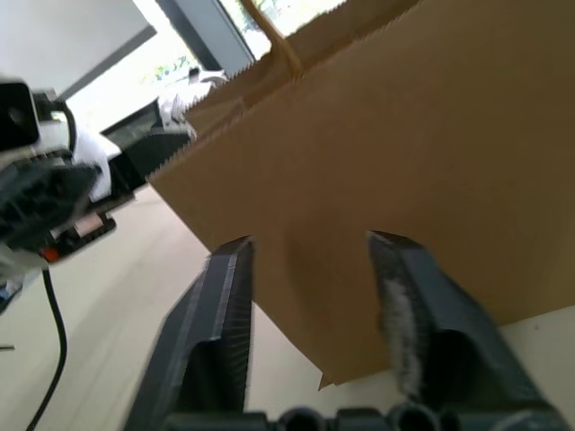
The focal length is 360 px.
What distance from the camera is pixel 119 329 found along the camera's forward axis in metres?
0.34

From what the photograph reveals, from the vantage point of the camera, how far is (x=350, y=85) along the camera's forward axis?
0.307ft

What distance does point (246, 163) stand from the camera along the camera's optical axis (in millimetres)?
106

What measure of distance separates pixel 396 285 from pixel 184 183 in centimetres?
7.0

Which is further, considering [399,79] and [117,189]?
[117,189]

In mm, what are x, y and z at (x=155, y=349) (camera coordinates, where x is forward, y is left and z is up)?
(63, 23, -24)

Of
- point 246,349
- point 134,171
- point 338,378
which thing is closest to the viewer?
point 246,349

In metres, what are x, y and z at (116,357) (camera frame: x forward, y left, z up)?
(0.310, 0.146, -0.125)

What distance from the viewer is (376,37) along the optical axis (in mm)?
85

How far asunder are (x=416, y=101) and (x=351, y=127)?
1.8cm

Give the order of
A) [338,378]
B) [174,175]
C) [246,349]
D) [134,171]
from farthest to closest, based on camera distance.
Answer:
[134,171] → [338,378] → [174,175] → [246,349]

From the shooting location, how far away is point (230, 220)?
11.5cm

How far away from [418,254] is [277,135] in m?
0.05

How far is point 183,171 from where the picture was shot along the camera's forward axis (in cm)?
10.9

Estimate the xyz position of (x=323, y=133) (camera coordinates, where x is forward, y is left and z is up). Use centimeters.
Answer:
(10.2, -1.2, 2.4)

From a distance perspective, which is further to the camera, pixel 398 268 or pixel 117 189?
pixel 117 189

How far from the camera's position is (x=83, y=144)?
0.23 metres

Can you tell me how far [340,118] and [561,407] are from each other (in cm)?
13.0

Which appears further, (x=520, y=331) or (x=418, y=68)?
(x=520, y=331)

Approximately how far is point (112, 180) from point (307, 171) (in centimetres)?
16.8

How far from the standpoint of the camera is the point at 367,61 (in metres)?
0.09

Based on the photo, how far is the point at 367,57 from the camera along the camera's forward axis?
8.9cm
